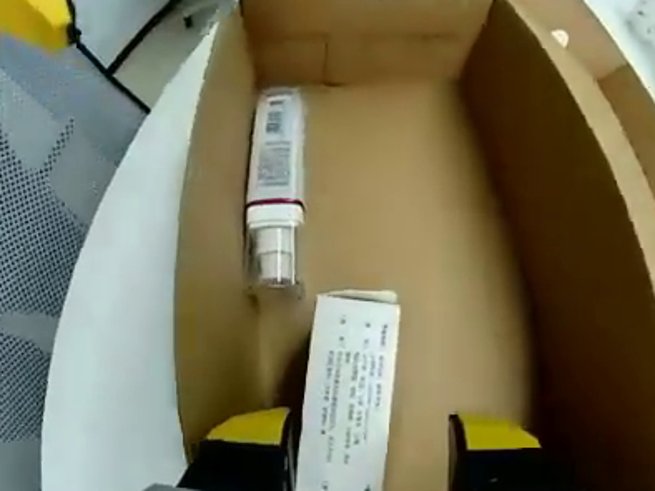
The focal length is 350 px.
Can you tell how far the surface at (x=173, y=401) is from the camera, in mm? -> That's 157 mm.
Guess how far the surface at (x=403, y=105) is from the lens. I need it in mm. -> That's 218 mm.
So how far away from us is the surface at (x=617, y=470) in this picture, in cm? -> That's 8.5 cm.
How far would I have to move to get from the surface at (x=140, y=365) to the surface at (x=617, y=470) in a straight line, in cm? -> About 23.5 cm apart.
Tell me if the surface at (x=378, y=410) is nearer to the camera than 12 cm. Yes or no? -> yes
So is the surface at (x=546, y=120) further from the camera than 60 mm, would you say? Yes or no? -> yes
